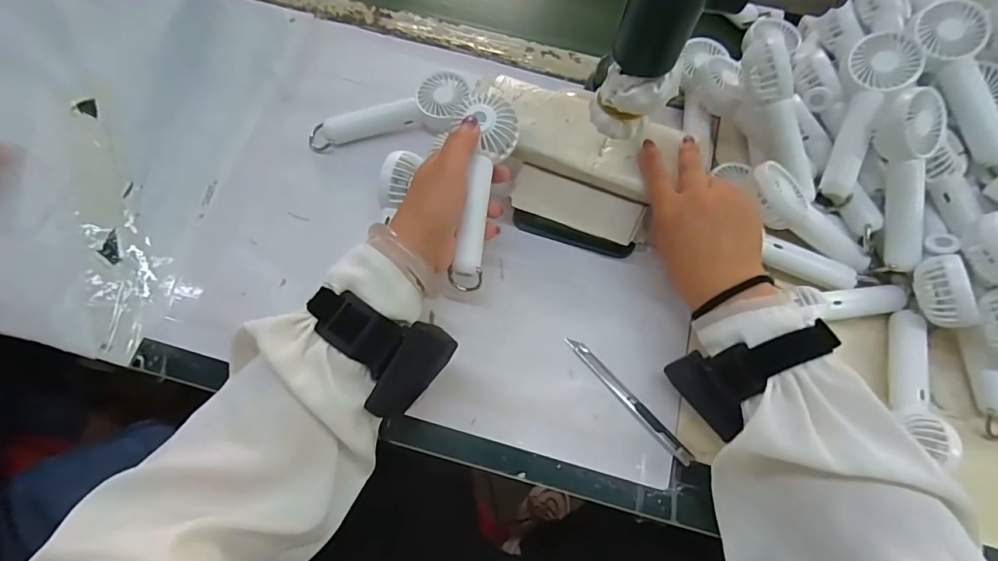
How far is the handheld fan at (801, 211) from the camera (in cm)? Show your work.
Edges: (756, 165), (859, 272)
Physical size across the line of sight ≈ 13.1 cm
Size in pixels = √((859 − 756)² + (272 − 165)²) = 149 px
Focal length ≈ 460 px
Distance = focal length × physical size ÷ size in pixels = 460 × 13.1 ÷ 149 = 40.4 cm
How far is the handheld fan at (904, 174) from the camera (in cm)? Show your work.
Edges: (921, 87), (887, 268)
Physical size across the line of sight ≈ 15.7 cm
Size in pixels = √((921 − 887)² + (268 − 87)²) = 184 px
Distance = focal length × physical size ÷ size in pixels = 460 × 15.7 ÷ 184 = 39.2 cm
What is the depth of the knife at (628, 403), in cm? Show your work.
Edges: (567, 338), (690, 463)
Physical size across the line of sight ≈ 14.7 cm
Size in pixels = √((690 − 567)² + (463 − 338)²) = 175 px
Distance = focal length × physical size ÷ size in pixels = 460 × 14.7 ÷ 175 = 38.6 cm
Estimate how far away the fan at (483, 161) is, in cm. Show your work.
Edges: (484, 92), (478, 287)
Physical size across the line of sight ≈ 15.9 cm
Size in pixels = √((484 − 478)² + (287 − 92)²) = 195 px
Distance = focal length × physical size ÷ size in pixels = 460 × 15.9 ÷ 195 = 37.5 cm
